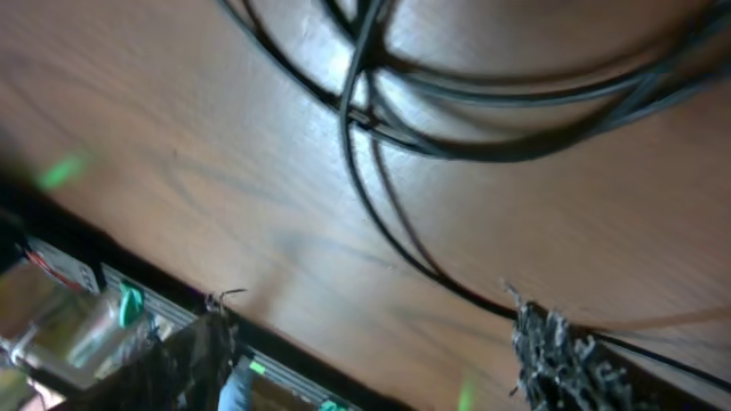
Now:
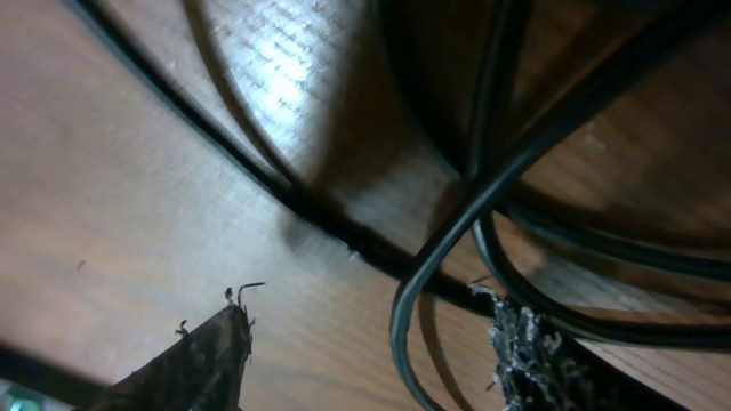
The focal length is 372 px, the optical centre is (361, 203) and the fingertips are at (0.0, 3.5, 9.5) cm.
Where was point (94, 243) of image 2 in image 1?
[184, 133]
